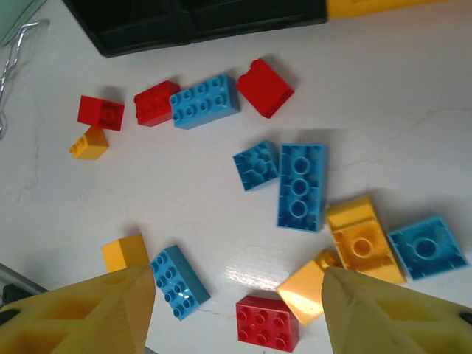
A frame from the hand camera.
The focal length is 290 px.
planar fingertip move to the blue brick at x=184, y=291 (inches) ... 1.9 to the left, 5.7 down
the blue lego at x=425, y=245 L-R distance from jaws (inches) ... 4.6 to the right
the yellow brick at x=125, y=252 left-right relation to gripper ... left
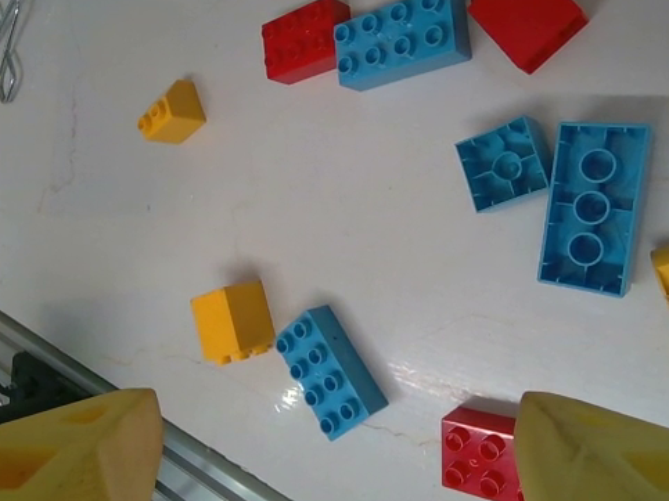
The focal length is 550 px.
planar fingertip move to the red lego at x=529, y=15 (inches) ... 3.1 to the right, 1.9 up
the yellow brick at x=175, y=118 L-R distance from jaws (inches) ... 4.0 to the left
